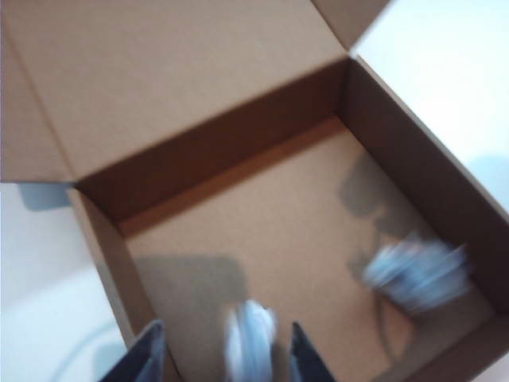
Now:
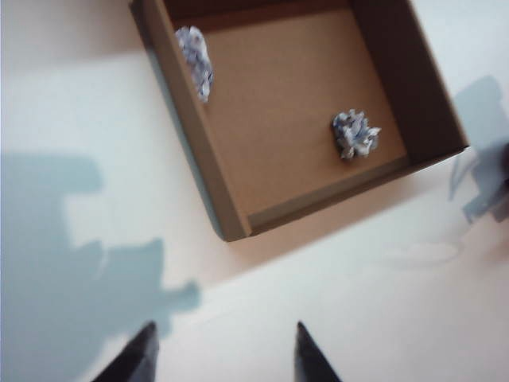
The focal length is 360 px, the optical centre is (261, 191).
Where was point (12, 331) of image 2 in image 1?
out of view
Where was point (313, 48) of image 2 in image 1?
[311, 189]
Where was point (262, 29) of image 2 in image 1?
[244, 188]
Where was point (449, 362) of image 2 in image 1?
out of view
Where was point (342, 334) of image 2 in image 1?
out of view
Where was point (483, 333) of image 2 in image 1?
out of view
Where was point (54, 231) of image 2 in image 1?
out of view
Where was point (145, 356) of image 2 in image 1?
on the gripper
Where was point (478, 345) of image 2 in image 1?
out of view
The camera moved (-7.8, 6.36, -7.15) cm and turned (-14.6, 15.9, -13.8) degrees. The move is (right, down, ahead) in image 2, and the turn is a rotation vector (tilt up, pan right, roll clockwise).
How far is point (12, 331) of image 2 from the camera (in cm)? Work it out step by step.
In image 1: out of view, so can't triangulate
Estimated depth ≈ 23.3 cm
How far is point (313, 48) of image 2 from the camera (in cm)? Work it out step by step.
In image 1: (311, 189)
Lens distortion: small
Without the rotation = (311, 189) rotated by (14.6, -15.9, 13.8) degrees = (221, 96)
Shift in x = 221 - 313 = -92 px
Pixels from centre = 221 - 261 = -40 px
Depth = (focal length × move right - pixels from centre × move ahead) / shift = (360 × (-7.8) - (-40) × (-7.15)) / (-92) = (-2808 - 286) / (-92) = -3094 / (-92) = 33.6 cm
